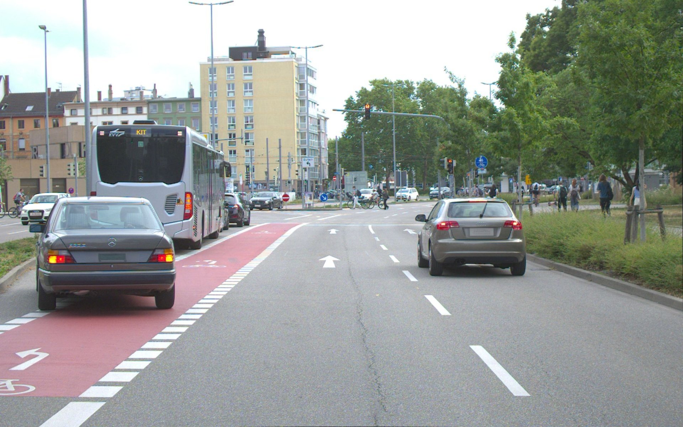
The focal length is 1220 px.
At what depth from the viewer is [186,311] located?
15313 millimetres

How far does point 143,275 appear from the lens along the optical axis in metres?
14.3

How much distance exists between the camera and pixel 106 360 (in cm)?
1090

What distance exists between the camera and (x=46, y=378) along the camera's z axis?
983 centimetres

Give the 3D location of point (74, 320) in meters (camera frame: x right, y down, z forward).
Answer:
(-3.11, 1.30, 14.31)

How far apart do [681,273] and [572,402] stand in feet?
28.3

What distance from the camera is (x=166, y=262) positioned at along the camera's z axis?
559 inches

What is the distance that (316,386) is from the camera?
31.6ft

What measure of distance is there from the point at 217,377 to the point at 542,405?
2.74 m

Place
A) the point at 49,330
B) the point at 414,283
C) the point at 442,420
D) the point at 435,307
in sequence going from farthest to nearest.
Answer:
the point at 414,283 > the point at 435,307 > the point at 49,330 > the point at 442,420

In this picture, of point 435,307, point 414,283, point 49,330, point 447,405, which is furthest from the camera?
point 414,283

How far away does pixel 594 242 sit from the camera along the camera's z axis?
23156 millimetres

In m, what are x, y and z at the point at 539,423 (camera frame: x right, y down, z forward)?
(1.33, 1.41, 8.06)

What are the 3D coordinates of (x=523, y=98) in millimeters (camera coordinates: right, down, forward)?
(5285, -3157, 34997)

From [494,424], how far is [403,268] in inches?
657

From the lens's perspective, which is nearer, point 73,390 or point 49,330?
point 73,390

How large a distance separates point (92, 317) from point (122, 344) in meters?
2.72

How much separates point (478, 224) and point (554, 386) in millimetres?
11976

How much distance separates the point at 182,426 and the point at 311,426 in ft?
2.71

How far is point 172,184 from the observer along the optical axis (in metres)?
29.7

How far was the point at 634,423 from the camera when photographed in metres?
8.06

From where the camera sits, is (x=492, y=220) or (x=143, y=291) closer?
(x=143, y=291)

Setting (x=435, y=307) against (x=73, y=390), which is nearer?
(x=73, y=390)
